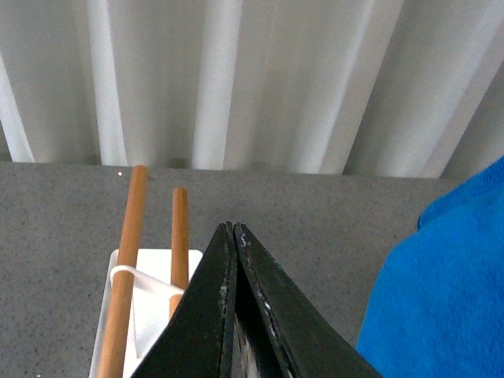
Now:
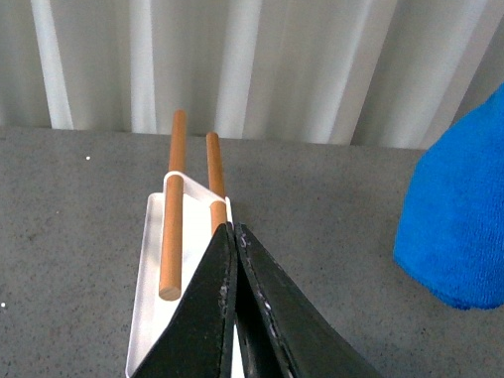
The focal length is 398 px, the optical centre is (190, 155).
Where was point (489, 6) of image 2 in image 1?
[502, 27]
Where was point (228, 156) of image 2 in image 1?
[206, 193]
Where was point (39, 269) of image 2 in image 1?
out of view
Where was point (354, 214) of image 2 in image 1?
[346, 269]
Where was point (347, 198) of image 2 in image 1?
[339, 247]
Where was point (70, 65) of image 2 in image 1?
[25, 95]
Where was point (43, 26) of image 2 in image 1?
out of view
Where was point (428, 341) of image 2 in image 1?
out of view
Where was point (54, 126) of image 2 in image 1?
[13, 158]
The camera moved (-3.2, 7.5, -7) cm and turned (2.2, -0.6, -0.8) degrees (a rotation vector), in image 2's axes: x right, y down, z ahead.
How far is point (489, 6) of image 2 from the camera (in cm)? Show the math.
Match in image 1: (502, 27)
Lens distortion: small
Corrected for the turn = (502, 27) rotated by (-2.2, 0.6, 0.8) degrees = (507, 47)
Shift in y = 47 − 6 = 41 px
Pixels from centre = 47 − 155 = -108 px
Depth = (focal length × move down − pixels from centre × move ahead) ÷ shift = (398 × 7.5 − (-108) × (-7)) ÷ 41 = (2985 − 756) ÷ 41 = 2229 ÷ 41 = 54.4 cm
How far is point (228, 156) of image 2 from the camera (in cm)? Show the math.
Match in image 1: (206, 193)
Lens distortion: small
Corrected for the turn = (206, 193) rotated by (-2.2, 0.6, 0.8) degrees = (210, 209)
Shift in y = 209 − 156 = 53 px
Pixels from centre = 209 − 155 = 54 px
Depth = (focal length × move down − pixels from centre × move ahead) ÷ shift = (398 × 7.5 − 54 × (-7)) ÷ 53 = (2985 − (-378)) ÷ 53 = 3363 ÷ 53 = 63.5 cm
